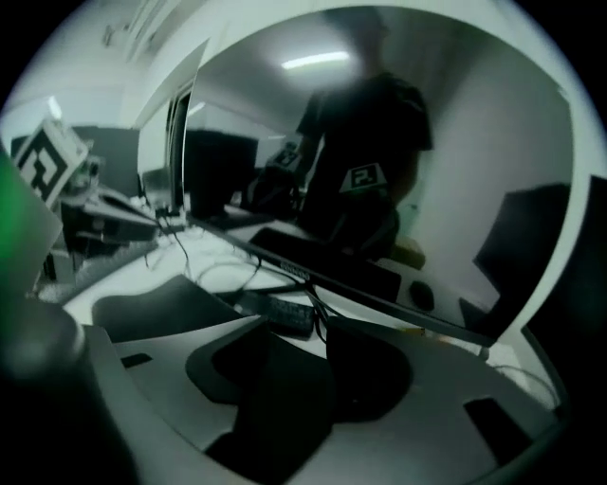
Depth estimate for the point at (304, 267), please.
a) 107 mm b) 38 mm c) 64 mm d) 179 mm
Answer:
d) 179 mm
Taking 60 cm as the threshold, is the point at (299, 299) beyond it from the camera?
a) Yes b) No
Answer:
b) No
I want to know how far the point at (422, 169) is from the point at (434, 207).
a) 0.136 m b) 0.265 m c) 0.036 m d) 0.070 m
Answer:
c) 0.036 m
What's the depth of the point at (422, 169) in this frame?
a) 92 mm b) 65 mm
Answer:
a) 92 mm
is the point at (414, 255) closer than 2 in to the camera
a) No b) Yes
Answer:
a) No
